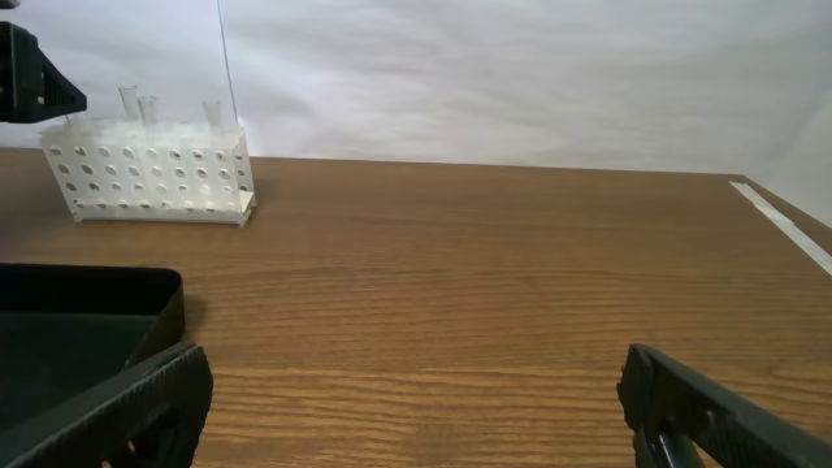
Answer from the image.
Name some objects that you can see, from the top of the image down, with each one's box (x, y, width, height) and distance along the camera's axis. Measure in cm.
1. white test tube rack: [40, 87, 215, 139], 42.2 cm
2. white tape strip: [731, 182, 101, 94], 47.7 cm
3. black plastic bin: [0, 264, 185, 169], 31.7 cm

